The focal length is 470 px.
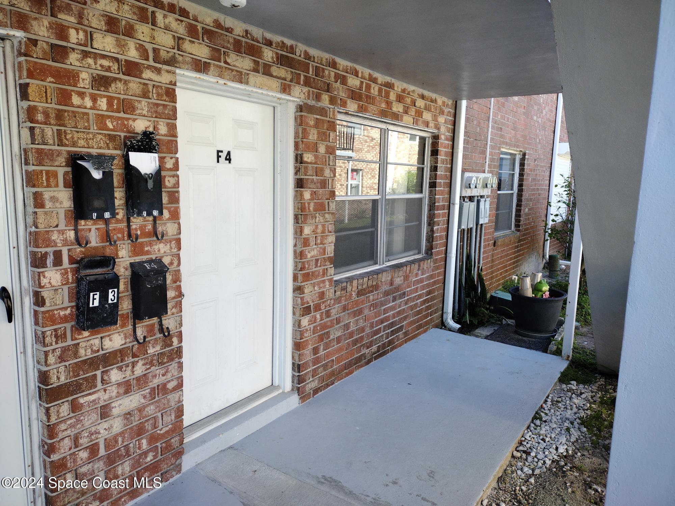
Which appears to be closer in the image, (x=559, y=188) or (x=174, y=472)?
(x=174, y=472)

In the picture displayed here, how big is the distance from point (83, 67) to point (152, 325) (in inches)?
51.0

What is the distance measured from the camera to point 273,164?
3.35m

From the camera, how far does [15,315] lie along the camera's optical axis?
210 centimetres

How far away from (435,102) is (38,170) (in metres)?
4.02

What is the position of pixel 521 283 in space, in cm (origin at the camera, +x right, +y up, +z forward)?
(227, -38, 580)

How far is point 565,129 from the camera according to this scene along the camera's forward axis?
11289 millimetres

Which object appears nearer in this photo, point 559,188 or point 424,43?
point 424,43

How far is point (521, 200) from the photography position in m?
8.25

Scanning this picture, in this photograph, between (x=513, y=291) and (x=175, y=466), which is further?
(x=513, y=291)

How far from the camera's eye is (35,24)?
6.40 ft

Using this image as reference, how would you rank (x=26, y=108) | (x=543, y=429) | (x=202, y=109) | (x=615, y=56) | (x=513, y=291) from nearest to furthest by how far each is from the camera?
1. (x=26, y=108)
2. (x=615, y=56)
3. (x=202, y=109)
4. (x=543, y=429)
5. (x=513, y=291)

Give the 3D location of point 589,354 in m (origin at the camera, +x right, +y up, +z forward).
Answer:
(2.71, -1.09, 5.05)

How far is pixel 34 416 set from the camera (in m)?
2.17

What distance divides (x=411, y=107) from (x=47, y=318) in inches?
145

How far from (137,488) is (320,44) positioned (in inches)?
117

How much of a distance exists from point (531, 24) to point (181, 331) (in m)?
2.71

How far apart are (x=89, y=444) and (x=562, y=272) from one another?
31.5 ft

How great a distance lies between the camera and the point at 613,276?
12.0 ft

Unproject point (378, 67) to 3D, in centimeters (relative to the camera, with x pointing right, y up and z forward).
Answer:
(34, 153, 387)

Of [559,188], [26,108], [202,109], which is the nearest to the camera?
[26,108]

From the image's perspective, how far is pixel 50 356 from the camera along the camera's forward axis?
6.89ft

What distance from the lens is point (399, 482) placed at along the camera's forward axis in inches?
108
